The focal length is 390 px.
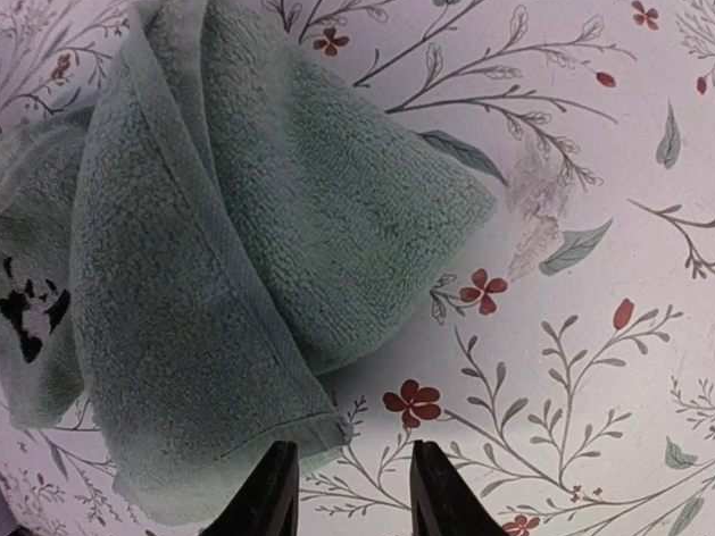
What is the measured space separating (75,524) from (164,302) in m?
0.236

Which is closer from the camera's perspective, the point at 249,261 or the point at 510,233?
the point at 249,261

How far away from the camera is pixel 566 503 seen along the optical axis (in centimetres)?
12.3

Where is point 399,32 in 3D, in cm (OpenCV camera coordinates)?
(1.5, -8.4, 12.0)

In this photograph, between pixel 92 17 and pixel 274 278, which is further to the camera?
pixel 92 17

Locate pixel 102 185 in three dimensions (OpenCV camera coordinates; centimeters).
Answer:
(-6.0, -1.9, 7.6)

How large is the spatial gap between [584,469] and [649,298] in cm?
7.1

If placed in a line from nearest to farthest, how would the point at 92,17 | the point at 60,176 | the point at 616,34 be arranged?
the point at 60,176 → the point at 616,34 → the point at 92,17

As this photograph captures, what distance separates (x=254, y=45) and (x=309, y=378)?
9.4 cm

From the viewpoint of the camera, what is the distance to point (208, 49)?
0.273ft

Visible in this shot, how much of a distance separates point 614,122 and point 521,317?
0.078m

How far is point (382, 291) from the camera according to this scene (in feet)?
0.360

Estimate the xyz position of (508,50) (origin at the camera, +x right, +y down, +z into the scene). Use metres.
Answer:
(0.053, -0.076, 0.114)

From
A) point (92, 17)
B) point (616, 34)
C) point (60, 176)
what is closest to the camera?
point (60, 176)

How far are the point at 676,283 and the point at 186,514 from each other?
20.7cm

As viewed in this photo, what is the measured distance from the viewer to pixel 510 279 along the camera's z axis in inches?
4.78

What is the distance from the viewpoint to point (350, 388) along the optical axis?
13.3 centimetres

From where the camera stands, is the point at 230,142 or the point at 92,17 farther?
the point at 92,17

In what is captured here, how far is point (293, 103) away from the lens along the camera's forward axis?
10.5cm

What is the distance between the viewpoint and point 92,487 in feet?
0.542

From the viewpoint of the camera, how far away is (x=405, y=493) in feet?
0.438

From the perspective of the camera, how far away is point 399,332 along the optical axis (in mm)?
129

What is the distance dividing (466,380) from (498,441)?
2.8 cm
